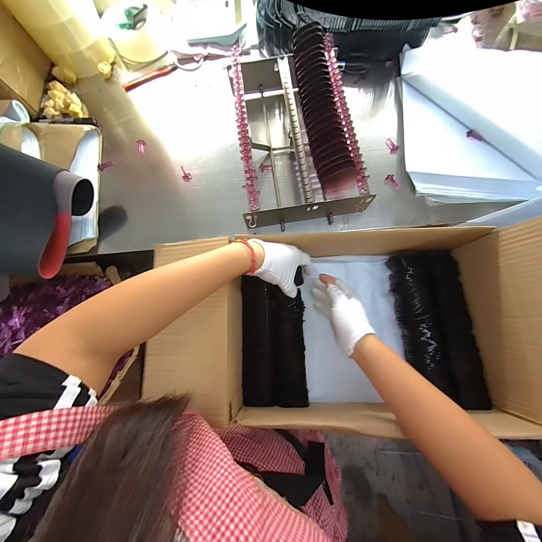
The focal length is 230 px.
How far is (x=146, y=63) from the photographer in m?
0.538

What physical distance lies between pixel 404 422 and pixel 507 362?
196mm

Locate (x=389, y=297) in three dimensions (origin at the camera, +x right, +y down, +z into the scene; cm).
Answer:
(23.2, 5.3, 45.2)

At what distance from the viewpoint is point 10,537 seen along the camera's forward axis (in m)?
0.130

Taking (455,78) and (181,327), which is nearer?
(181,327)

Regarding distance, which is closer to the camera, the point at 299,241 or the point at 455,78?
the point at 299,241

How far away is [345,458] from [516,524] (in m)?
1.137

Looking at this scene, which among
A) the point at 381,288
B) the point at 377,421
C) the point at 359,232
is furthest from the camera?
the point at 381,288

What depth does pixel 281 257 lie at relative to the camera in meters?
0.334

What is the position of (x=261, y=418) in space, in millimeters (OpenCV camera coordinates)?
(-14, 209, 327)

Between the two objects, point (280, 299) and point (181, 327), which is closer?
point (181, 327)

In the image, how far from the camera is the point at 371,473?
108.9 cm

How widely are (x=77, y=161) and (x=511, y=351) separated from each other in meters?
0.802

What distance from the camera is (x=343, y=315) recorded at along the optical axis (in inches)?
13.09

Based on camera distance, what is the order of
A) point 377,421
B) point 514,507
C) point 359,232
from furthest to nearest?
point 359,232 → point 377,421 → point 514,507

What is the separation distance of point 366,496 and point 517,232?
133.3cm

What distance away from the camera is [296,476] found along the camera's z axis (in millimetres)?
334

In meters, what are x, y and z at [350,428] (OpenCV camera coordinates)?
(0.107, 0.212, 0.311)

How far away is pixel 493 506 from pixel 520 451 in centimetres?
131.7

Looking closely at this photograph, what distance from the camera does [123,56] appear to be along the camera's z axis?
524 mm

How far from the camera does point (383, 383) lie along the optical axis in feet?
0.991

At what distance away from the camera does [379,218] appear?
414 millimetres

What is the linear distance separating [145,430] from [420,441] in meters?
0.306
